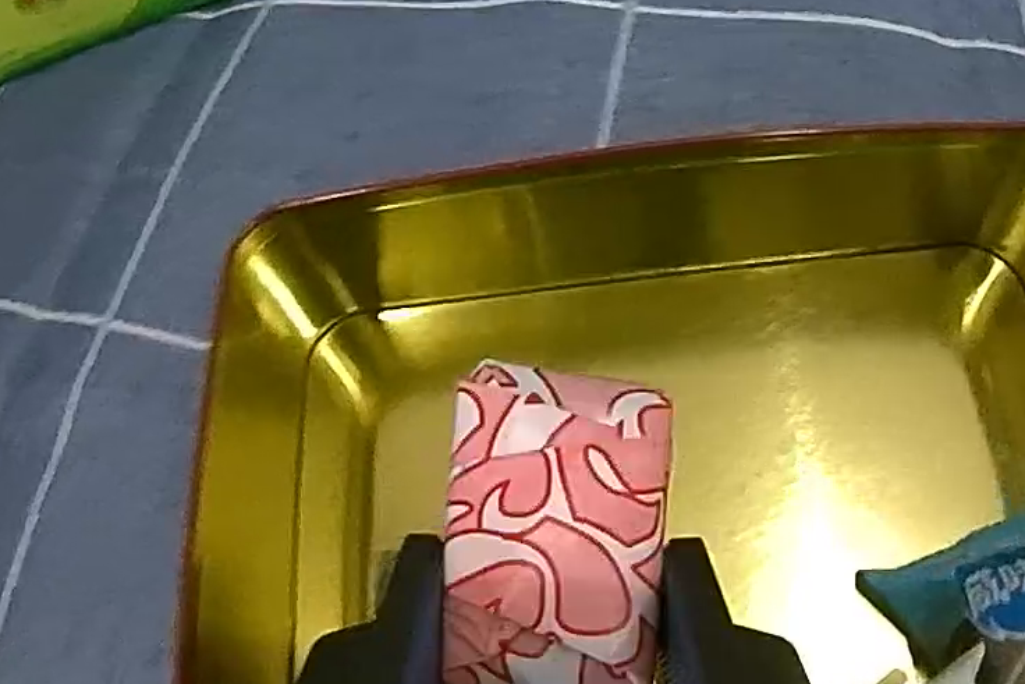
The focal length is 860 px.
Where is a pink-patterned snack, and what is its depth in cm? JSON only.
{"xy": [553, 523], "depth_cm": 11.4}
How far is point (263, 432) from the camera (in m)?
0.163
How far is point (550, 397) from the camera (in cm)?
12.0
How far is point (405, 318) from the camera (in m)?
0.200
